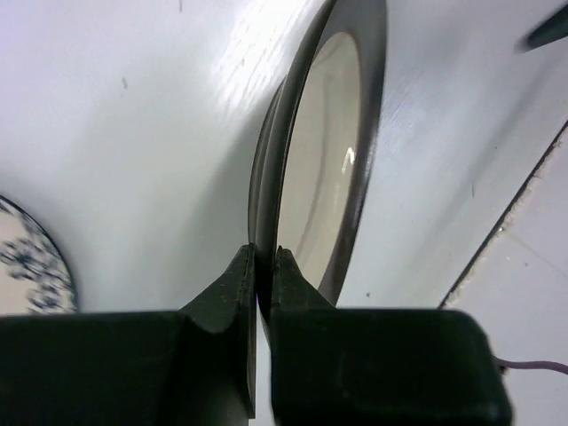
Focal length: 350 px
Compare the spot at pixel (x=399, y=114) with the spot at pixel (x=525, y=393): which one is closer to the camera?
spot at pixel (x=399, y=114)
What's the z-distance of the spot at pixel (x=371, y=298) from the camera (metres)? Number only.
0.361
how far away is the spot at pixel (x=525, y=393) from the spot at pixel (x=473, y=42)
(in metres) Number only.
0.408
